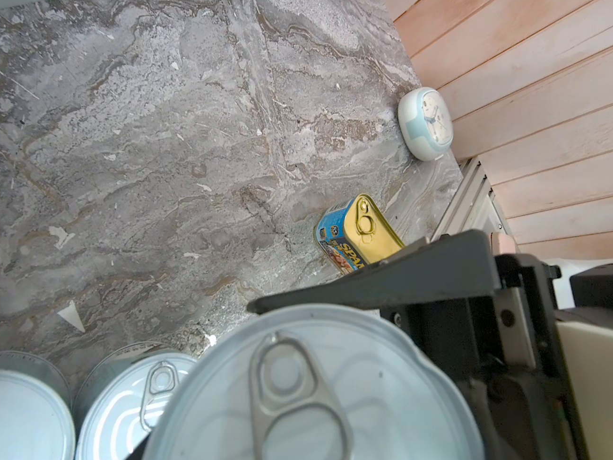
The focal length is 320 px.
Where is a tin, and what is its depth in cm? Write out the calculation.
Position in the image: (355, 235)
Opposite edges: (327, 255), (383, 216)
Apparent size = √((383 − 327)² + (255 − 216)²) = 68 px
Physical size ≈ 7.0 cm
Depth = focal length × physical size ÷ apparent size = 320 × 7.0 ÷ 68 = 32.9 cm
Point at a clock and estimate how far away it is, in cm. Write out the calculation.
Position in the image: (425, 119)
Opposite edges: (414, 90), (437, 157)
Apparent size = √((437 − 414)² + (157 − 90)²) = 71 px
Physical size ≈ 9.7 cm
Depth = focal length × physical size ÷ apparent size = 320 × 9.7 ÷ 71 = 43.7 cm
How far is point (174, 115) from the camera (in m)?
0.263
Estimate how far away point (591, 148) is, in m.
0.525
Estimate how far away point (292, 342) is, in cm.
7.5
